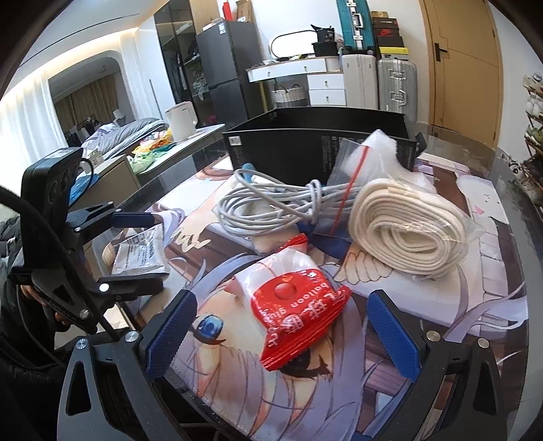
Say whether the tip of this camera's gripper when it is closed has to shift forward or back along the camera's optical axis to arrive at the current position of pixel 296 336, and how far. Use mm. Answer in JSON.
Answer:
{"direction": "back", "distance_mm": 37}

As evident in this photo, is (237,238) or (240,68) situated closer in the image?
(237,238)

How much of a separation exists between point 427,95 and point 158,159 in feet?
7.94

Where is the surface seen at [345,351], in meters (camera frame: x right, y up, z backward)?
(0.035, -0.063, -0.097)

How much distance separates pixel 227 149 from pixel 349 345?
0.20 meters

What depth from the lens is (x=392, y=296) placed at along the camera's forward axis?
114mm

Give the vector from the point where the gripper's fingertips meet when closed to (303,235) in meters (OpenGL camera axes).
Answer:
(0.014, 0.036, -0.013)

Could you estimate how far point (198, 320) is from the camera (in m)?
0.12

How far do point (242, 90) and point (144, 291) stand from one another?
235.1cm

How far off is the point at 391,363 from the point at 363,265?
0.07 metres

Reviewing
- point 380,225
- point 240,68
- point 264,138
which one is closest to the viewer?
point 380,225

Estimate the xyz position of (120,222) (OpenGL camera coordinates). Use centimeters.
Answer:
(-18.4, 1.5, -18.6)

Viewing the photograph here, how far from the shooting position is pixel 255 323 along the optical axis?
11.8 centimetres

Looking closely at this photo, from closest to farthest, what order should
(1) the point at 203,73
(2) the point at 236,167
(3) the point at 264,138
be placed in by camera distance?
(3) the point at 264,138, (2) the point at 236,167, (1) the point at 203,73

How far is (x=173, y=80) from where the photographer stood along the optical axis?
2.04m

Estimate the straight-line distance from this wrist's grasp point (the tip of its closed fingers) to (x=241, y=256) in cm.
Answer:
4.9

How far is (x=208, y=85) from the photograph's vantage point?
1.93m

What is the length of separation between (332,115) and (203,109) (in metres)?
2.82

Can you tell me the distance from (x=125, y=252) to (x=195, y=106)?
9.784ft

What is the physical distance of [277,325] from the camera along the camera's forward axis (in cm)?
9.1

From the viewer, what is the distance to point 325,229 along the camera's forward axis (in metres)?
0.15

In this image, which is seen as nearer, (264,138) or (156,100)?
(264,138)

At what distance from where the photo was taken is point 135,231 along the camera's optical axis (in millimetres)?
216

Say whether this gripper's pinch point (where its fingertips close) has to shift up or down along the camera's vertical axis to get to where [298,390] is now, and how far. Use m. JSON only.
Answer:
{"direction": "down", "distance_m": 0.043}

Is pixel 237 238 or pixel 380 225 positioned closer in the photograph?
pixel 380 225

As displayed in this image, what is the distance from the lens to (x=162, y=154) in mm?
860

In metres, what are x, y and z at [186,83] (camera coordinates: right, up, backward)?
(-1.293, 2.055, -2.054)
